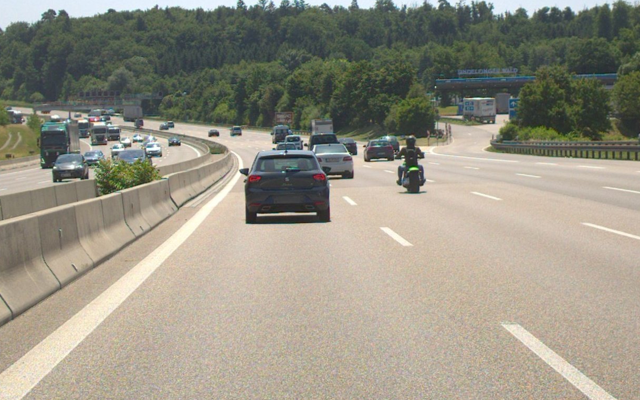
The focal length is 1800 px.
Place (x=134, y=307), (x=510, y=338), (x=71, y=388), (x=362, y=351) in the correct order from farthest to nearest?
(x=134, y=307), (x=510, y=338), (x=362, y=351), (x=71, y=388)

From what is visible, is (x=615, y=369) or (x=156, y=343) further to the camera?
(x=156, y=343)

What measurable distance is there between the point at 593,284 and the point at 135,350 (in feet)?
26.1

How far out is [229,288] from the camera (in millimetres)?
21273

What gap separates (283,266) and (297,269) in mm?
765

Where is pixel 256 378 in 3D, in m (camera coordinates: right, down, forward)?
(-0.44, 1.25, 12.70)

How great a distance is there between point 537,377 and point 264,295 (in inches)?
312

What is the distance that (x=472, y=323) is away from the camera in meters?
16.6

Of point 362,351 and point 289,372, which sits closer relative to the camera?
point 289,372

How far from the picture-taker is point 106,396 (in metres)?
11.8

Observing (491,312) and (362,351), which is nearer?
(362,351)

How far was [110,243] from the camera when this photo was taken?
24777 millimetres

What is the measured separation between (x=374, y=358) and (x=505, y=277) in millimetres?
8717

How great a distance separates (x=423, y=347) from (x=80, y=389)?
138 inches

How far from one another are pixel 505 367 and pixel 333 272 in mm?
10578

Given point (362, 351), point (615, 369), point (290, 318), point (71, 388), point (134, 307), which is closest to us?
point (71, 388)

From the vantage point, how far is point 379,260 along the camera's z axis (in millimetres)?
26243

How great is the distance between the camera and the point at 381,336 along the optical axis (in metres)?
15.5

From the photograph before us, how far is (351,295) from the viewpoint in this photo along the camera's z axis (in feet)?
65.5

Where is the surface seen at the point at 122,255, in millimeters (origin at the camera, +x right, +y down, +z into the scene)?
(-2765, 774, 25175)

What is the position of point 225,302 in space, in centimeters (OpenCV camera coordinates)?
(-102, 109, 1942)

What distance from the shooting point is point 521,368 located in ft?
43.2

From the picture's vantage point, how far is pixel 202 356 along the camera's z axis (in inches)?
553
